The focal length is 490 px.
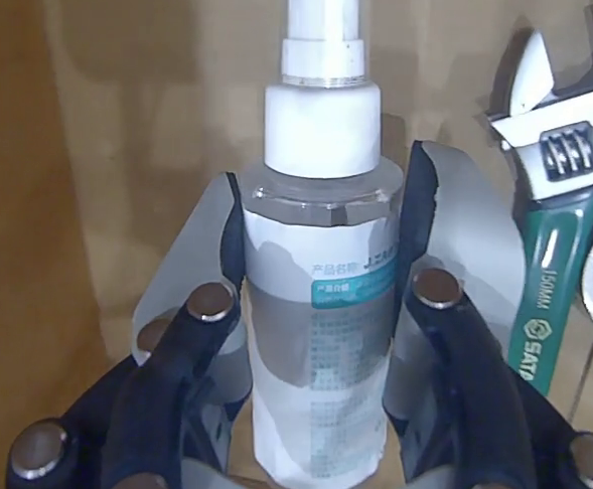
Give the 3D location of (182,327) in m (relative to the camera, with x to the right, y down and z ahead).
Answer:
(-0.020, 0.014, 0.087)

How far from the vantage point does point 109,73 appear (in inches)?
5.92

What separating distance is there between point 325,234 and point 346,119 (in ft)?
0.083

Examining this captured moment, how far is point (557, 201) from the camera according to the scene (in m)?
0.119

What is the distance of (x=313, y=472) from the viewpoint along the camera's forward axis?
132mm

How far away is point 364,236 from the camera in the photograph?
0.104 meters

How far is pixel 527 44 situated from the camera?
4.29 inches

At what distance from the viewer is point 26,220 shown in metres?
0.159

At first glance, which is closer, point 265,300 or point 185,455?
point 185,455

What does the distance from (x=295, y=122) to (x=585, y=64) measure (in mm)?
77

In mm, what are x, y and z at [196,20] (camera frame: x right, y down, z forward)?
(-30, -65, 135)

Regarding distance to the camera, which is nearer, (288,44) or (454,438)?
(454,438)

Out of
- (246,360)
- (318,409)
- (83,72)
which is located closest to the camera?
(246,360)

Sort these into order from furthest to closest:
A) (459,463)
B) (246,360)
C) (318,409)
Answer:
(318,409) → (246,360) → (459,463)

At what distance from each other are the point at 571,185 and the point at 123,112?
0.443 ft

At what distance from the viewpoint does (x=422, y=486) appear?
0.065 m

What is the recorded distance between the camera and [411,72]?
0.413 feet

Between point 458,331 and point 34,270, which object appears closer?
point 458,331

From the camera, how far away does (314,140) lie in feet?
0.338

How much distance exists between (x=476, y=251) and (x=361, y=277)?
2.6 cm

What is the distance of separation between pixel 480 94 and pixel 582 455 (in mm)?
90

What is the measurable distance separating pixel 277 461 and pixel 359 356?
0.136 ft

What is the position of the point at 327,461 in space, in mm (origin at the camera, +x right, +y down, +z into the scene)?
(8, 56, 130)
